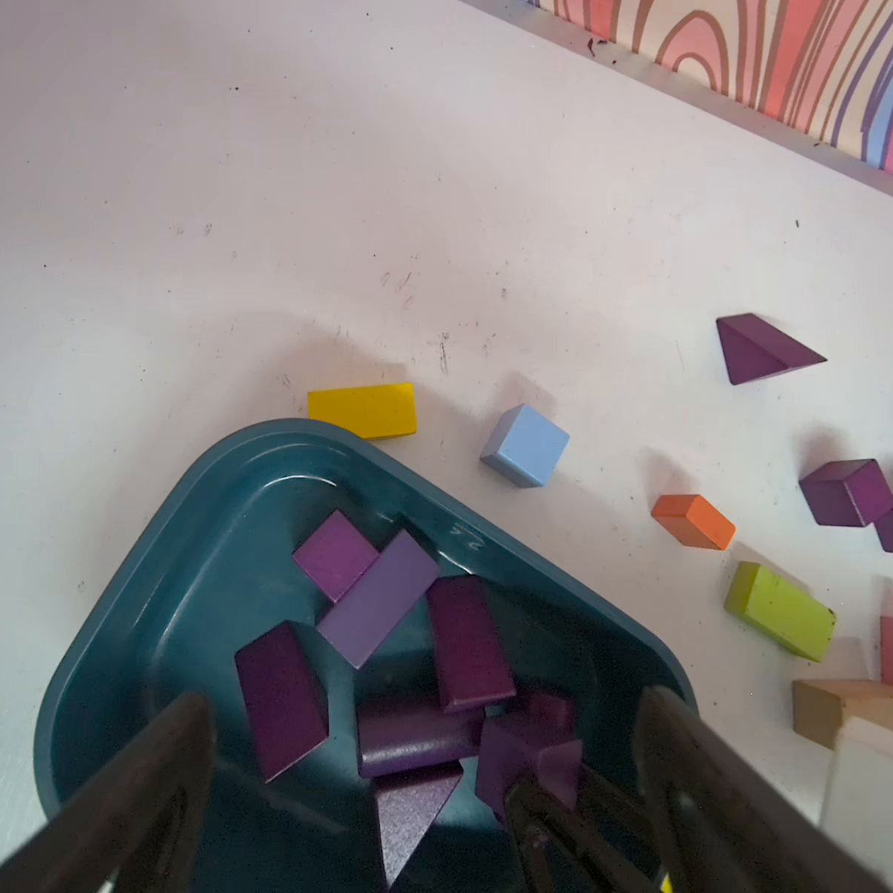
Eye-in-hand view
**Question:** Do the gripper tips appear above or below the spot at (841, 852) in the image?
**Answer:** Above

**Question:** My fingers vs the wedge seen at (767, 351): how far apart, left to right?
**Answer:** Right 0.201 meters

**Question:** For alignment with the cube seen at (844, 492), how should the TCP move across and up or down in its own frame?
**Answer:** Right 0.250 meters and down 0.073 meters

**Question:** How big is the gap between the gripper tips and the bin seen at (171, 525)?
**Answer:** About 0.132 meters

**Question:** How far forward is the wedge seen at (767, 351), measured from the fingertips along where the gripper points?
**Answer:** About 0.219 meters

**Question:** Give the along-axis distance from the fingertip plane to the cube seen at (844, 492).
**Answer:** About 0.189 meters

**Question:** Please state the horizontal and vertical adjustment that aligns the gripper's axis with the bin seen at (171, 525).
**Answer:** Left 0.094 meters and down 0.023 meters

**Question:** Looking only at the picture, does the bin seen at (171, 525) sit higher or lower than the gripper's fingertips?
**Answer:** Higher

